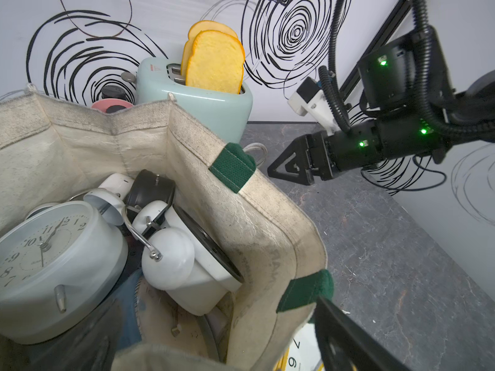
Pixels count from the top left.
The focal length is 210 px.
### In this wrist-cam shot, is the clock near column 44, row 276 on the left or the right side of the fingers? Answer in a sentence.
Compared with the jaws, the clock near column 44, row 276 is off to the left.

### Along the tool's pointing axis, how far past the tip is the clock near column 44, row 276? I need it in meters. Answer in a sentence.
The clock near column 44, row 276 lies ahead of the gripper tips, along the gripper axis, by 0.05 meters.

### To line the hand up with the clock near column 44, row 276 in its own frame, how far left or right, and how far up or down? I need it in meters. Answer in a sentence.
The alignment correction needed for the clock near column 44, row 276 in the gripper's own frame is 0.13 meters left and 0.04 meters down.

